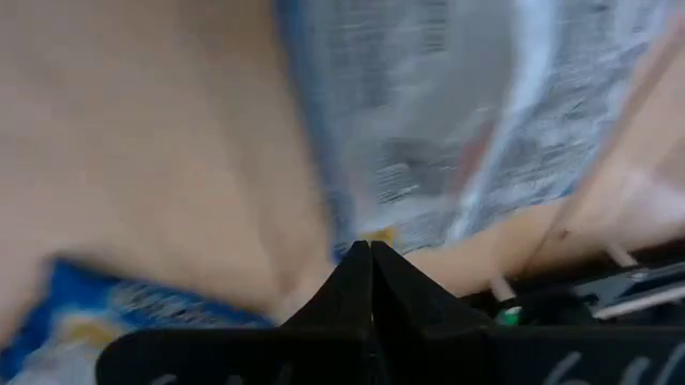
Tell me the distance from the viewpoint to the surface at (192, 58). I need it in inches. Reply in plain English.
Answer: From the viewpoint of this photo, the surface at (192, 58) is 3.8 in away.
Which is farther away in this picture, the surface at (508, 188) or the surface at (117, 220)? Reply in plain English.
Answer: Given the surface at (508, 188) and the surface at (117, 220), the farther one from the lens is the surface at (508, 188).
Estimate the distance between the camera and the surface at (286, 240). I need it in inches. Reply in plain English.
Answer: The surface at (286, 240) sits 6.3 in from the camera.
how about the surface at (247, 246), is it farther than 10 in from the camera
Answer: No.
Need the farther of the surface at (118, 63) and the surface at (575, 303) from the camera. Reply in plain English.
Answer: Seen from the camera, of the surface at (118, 63) and the surface at (575, 303) the further one is the surface at (575, 303).
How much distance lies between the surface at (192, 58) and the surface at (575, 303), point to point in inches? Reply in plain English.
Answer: Straight-line distance, the surface at (192, 58) to the surface at (575, 303): 11.9 in.
